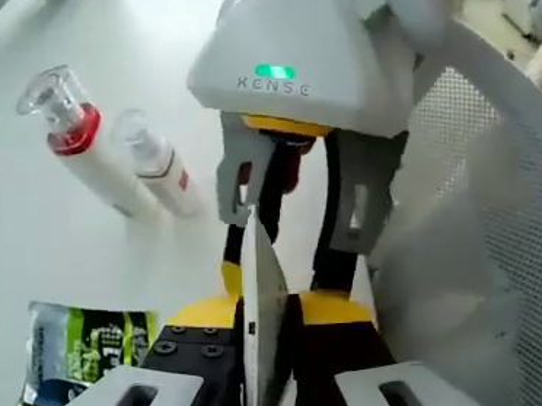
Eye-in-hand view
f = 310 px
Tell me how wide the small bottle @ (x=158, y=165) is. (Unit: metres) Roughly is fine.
0.03
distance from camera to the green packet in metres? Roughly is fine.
0.21
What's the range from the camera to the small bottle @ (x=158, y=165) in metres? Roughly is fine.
0.20
